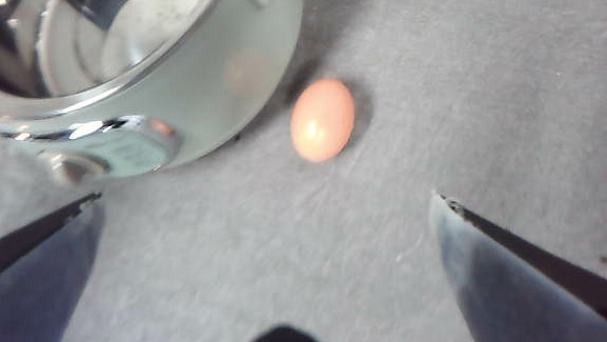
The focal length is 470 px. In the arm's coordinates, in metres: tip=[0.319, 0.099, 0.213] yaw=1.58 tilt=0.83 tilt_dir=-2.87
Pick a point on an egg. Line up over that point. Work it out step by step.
Egg: at (322, 119)
Spot straight below the gripper: (357, 275)
Error right in the picture ≈ -0.013 m
Error up in the picture ≈ 0.095 m
Picture right, in the arm's axes = (cos(yaw), sin(yaw)) = (cos(1.58), sin(1.58)) = (-0.009, 1.000)
Picture up, in the arm's axes = (-sin(yaw), cos(yaw)) = (-1.000, -0.009)
Move = error right · picture right + error up · picture up = -0.013 · (-0.009, 1.000) + 0.095 · (-1.000, -0.009) = (-0.095, -0.014) m
Goal = tip + move = (0.319, 0.099) + (-0.095, -0.014) = (0.224, 0.085) m
Length of the move = √((-0.095)² + (-0.014)²) = 0.096 m
Lined up already (within 0.02 m)? 0.096 ≥ 0.02, so no
